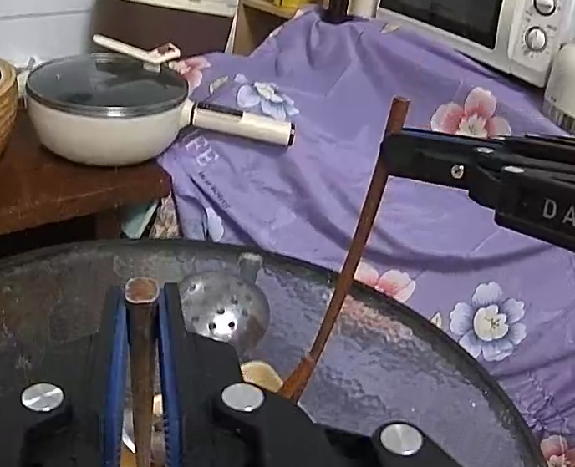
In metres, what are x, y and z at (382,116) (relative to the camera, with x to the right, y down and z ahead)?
(0.204, -0.235, 1.042)

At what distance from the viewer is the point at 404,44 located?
1.060 m

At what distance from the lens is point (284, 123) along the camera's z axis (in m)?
0.883

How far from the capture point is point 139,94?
0.793 m

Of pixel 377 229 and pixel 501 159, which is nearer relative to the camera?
pixel 501 159

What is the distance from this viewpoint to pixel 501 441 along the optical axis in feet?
1.723

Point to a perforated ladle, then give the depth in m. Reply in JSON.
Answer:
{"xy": [222, 315], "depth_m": 0.318}

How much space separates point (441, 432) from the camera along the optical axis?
0.525m

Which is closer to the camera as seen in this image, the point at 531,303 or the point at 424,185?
the point at 531,303

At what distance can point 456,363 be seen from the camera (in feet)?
2.022

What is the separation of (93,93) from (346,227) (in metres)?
0.487

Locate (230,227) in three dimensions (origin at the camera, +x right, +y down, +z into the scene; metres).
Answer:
(-0.100, -0.010, 0.898)

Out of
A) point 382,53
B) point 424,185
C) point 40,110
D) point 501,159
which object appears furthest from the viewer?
point 382,53

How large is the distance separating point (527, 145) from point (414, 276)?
712mm

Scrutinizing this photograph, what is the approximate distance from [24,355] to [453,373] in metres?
0.497

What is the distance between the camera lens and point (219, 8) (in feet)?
3.369

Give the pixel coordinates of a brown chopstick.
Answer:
(144, 388)

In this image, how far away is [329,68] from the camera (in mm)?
1119

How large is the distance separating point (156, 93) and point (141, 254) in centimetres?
30.3
